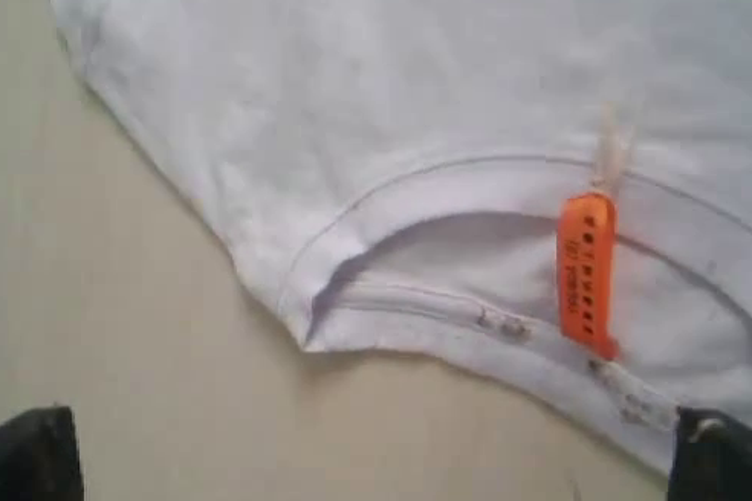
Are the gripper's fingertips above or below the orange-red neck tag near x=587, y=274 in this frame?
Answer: Below.
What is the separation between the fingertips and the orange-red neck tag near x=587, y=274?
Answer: Around 0.117 m.
